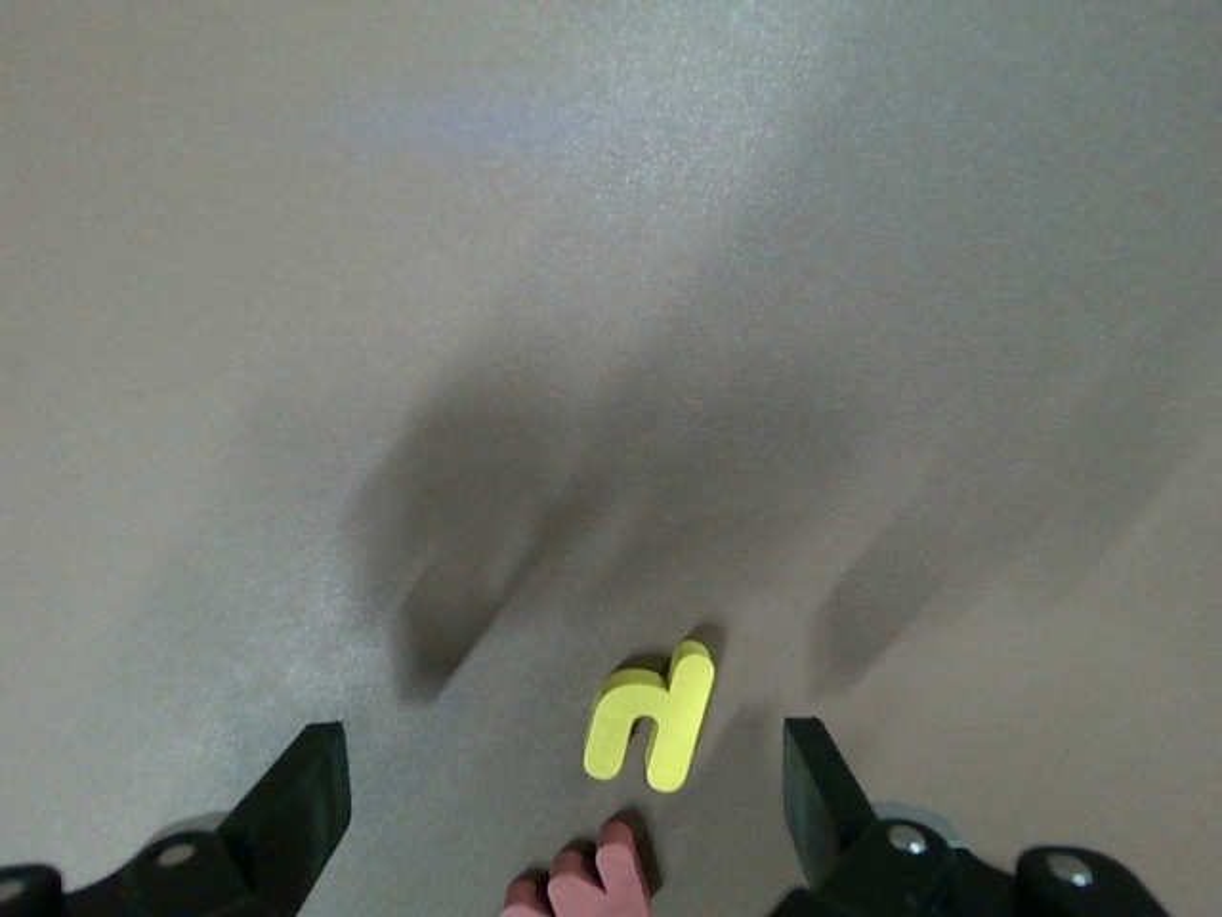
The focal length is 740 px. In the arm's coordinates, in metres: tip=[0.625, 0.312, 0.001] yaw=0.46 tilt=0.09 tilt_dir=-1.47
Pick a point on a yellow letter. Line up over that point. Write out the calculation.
Yellow letter: at (634, 696)
Going straight down, the gripper lands at: (567, 719)
Error right in the image ≈ 0.015 m
Error up in the image ≈ 0.010 m
Image right, in the arm's axes = (cos(yaw), sin(yaw)) = (cos(0.46), sin(0.46)) = (0.896, 0.444)
Image up, in the arm's axes = (-sin(yaw), cos(yaw)) = (-0.444, 0.896)
Move = error right × image right + error up × image up = 0.015 × (0.896, 0.444) + 0.010 × (-0.444, 0.896) = (0.009, 0.016) m
Goal = tip + move = (0.625, 0.312) + (0.009, 0.016) = (0.634, 0.328) m
Distance to move = √(0.009² + 0.016²) = 0.018 m
Already lined up (within 0.02 m)? 0.018 < 0.02, so yes
